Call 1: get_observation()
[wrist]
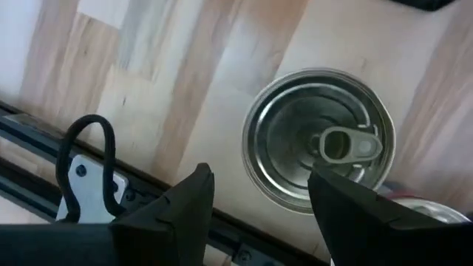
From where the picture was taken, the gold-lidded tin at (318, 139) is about 0.15 meters away.
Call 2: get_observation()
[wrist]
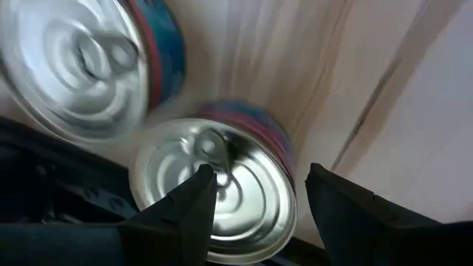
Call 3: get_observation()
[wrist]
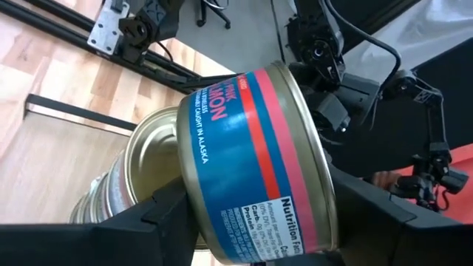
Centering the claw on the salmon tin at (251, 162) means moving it 0.01 meters to the left and 0.02 meters up.
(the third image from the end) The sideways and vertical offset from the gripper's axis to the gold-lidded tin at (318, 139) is 0.04 meters to the right and 0.00 meters up.
